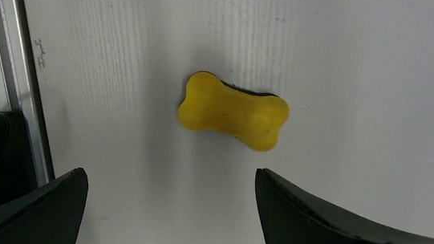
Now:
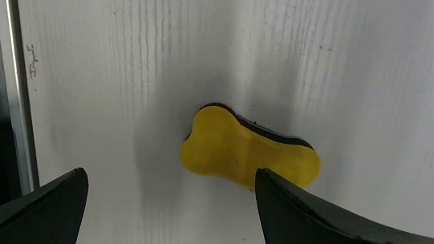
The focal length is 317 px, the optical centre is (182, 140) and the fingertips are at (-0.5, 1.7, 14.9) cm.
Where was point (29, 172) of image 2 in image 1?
[42, 156]
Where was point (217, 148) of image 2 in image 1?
[208, 107]
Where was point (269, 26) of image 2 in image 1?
[237, 7]
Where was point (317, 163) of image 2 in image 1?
[286, 109]
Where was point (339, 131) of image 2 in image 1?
[298, 83]
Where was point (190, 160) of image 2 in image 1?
[187, 119]
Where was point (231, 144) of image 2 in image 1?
[218, 101]
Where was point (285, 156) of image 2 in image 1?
[261, 106]
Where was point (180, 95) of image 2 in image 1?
[172, 68]
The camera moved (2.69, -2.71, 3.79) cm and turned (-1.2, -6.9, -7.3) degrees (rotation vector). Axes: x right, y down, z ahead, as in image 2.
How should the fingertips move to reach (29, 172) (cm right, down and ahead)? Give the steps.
In image 1: (42, 156)
Lens distortion: small
Without the rotation = (42, 156) rotated by (1.2, 6.9, 7.3) degrees = (85, 134)
Parallax in x = 85 − 29 = 56 px
Pixels from centre = 85 − 182 = -97 px
Depth = (focal length × move right − pixels from centre × move ahead) / parallax = (317 × 2.69 − (-97) × 3.79) / 56 = (852.73 − (-367.63)) / 56 = 1220.36 / 56 = 21.8 cm
Right of the camera = (x − centre x) × depth / focal length = (29 − 182) × 21.8 / 317 = -10.5 cm
Down from the camera = (y − centre y) × depth / focal length = (172 − 140) × 21.8 / 317 = 2.2 cm
Offset = (right, down, depth) − fingertips = (-10.5, 2.2, 21.8) − (-0.5, 1.7, 14.9) = (-10.0, 0.5, 6.9) cm
Between the fingers? no
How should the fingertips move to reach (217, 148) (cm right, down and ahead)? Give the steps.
In image 1: (208, 107)
Lens distortion: small
Without the rotation = (208, 107) rotated by (1.2, 6.9, 7.3) degrees = (252, 106)
Parallax in y = 106 − 148 = -42 px
Pixels from centre = 106 − 140 = -34 px
Depth = (focal length × move down − pixels from centre × move ahead) / parallax = (317 × (-2.71) − (-34) × 3.79) / (-42) = (-859.07 − (-128.86)) / (-42) = -730.21 / (-42) = 17.4 cm
Right of the camera = (x − centre x) × depth / focal length = (217 − 182) × 17.4 / 317 = 1.9 cm
Down from the camera = (y − centre y) × depth / focal length = (148 − 140) × 17.4 / 317 = 0.4 cm
Offset = (right, down, depth) − fingertips = (1.9, 0.4, 17.4) − (-0.5, 1.7, 14.9) = (2.4, -1.3, 2.5) cm
Between the fingers? no
